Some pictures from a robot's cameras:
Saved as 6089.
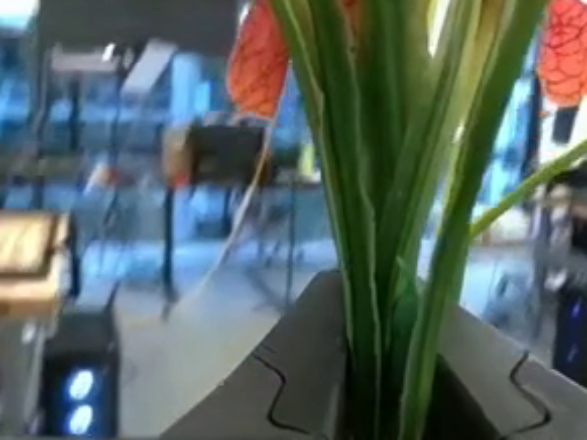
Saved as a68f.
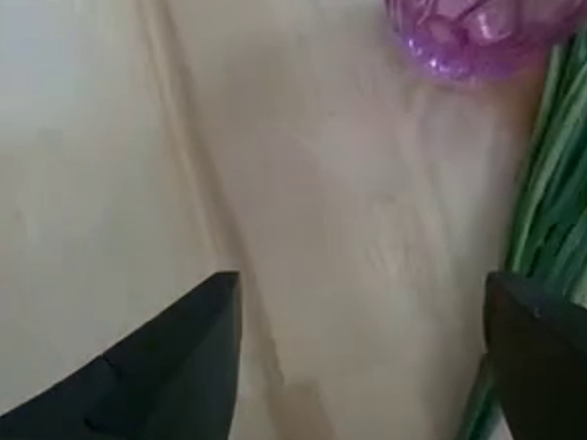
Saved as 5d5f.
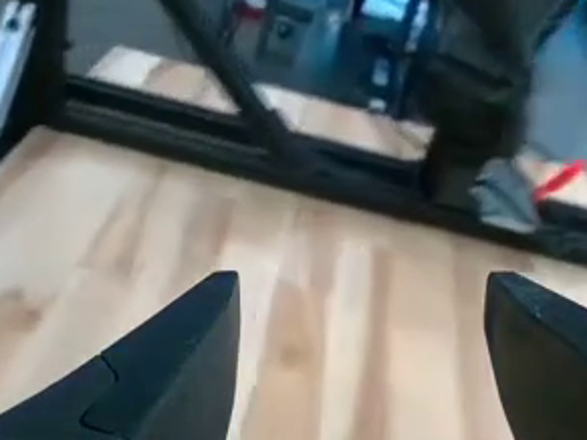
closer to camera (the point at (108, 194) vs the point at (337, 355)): point at (337, 355)
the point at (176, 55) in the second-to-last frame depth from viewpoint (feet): 0.6
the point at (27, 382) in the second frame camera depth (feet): 0.4
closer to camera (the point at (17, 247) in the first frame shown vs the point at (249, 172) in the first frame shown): point at (17, 247) in the first frame shown
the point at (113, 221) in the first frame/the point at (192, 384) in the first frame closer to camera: point at (192, 384) in the first frame
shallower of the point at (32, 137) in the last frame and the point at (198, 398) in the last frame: point at (198, 398) in the last frame
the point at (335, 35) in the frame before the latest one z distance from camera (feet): 0.6
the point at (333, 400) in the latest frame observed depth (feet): 1.3
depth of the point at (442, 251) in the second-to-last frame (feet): 0.5
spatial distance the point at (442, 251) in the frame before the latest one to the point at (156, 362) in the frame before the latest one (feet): 0.3
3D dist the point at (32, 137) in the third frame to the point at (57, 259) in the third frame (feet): 0.5
